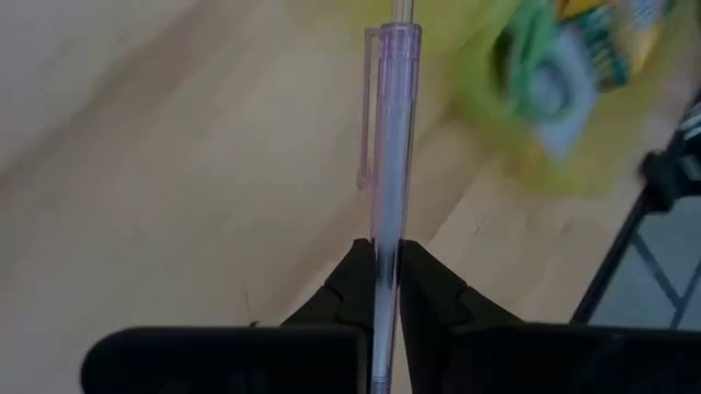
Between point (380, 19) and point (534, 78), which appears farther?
point (534, 78)

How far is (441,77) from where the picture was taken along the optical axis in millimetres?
233

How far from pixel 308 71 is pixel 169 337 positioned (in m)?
0.184

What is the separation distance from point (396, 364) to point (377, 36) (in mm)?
203

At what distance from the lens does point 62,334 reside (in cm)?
15.5

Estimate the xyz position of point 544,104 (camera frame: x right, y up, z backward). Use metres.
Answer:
(0.133, 0.067, -0.243)

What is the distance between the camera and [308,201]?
7.81 inches

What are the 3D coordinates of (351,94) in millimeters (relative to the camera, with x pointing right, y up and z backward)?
(-1, 63, -208)

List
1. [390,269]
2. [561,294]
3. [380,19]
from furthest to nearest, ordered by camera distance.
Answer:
[561,294] → [380,19] → [390,269]

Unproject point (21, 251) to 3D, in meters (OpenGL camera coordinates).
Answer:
(-0.140, -0.021, -0.149)

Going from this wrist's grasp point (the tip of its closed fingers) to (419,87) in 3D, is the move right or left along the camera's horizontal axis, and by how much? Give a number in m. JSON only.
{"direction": "right", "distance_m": 0.033}

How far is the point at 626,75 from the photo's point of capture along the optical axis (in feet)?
0.870

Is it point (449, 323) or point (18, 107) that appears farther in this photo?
point (18, 107)

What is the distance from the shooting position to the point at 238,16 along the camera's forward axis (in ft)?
0.597

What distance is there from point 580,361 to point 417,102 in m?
0.207

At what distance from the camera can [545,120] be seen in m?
0.245

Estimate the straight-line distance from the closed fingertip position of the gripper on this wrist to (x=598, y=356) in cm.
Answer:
7.6

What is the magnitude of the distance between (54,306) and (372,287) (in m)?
0.158

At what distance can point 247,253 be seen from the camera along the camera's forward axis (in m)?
0.185

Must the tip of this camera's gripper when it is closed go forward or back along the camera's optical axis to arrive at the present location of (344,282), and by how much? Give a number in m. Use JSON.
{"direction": "back", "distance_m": 0.032}

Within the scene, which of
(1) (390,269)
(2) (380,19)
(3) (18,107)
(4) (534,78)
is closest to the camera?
(1) (390,269)

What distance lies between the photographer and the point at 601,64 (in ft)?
0.874

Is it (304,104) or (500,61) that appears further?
(500,61)

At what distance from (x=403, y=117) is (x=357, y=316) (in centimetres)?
5.4

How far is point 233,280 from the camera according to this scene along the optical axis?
18.3 cm

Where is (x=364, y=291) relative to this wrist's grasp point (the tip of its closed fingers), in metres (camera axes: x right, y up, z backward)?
(-0.008, 0.000, 0.037)

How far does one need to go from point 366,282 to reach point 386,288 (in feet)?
0.063
